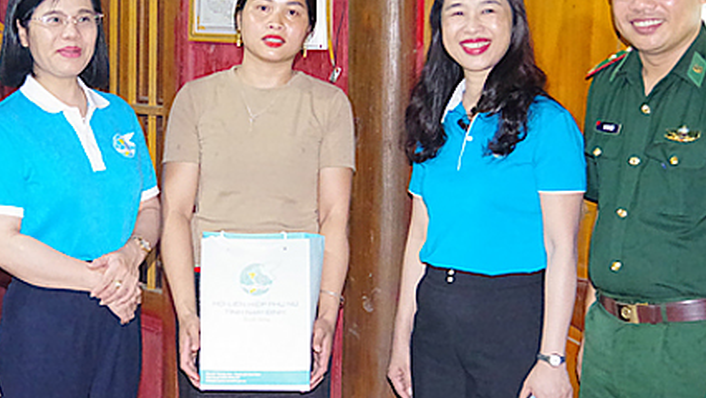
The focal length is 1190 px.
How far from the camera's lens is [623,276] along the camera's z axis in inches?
96.3

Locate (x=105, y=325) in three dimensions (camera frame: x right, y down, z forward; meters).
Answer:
(-0.57, 0.29, 2.68)

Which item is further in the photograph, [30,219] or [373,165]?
[373,165]

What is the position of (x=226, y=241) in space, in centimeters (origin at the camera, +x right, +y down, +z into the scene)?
(-29, 10, 268)

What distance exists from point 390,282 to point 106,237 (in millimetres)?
842

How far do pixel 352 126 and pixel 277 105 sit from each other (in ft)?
0.65

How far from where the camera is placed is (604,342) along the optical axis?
2.50m

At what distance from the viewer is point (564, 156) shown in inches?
100.0

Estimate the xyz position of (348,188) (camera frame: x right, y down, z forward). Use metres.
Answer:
(-0.01, -0.02, 2.82)

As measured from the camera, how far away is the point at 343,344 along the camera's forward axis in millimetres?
3329

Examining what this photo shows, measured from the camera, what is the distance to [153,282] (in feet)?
14.7

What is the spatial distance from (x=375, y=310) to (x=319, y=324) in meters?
0.42

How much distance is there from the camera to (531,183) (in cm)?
257

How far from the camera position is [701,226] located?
2.38m

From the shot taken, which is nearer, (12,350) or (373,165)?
(12,350)

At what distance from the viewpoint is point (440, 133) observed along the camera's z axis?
2672 mm

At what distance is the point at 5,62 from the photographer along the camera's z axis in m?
2.67

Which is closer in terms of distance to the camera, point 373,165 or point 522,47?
point 522,47

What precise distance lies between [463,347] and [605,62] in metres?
0.69

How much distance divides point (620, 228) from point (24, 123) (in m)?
1.29

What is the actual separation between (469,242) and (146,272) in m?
2.16
